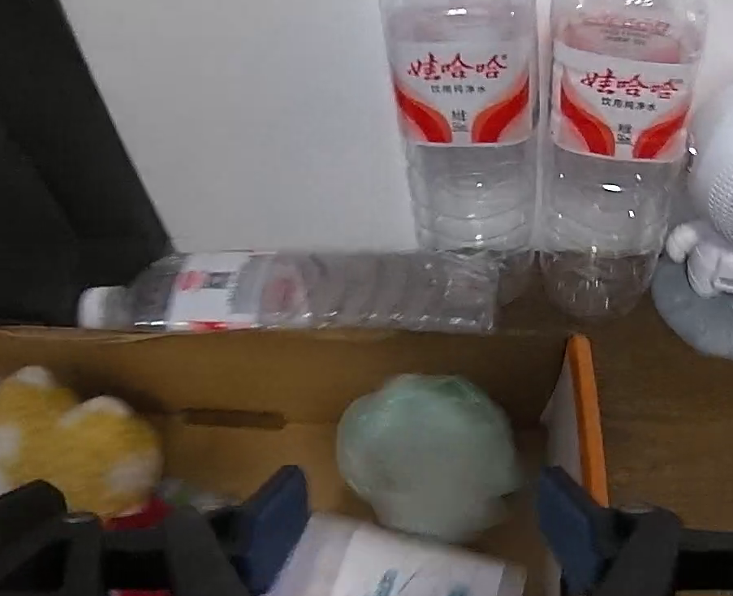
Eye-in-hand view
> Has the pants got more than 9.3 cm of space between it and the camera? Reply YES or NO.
I can't spot any pants.
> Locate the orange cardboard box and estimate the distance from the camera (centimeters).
(579, 401), 19.6 cm
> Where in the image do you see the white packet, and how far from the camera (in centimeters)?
(399, 588), 18.9 cm
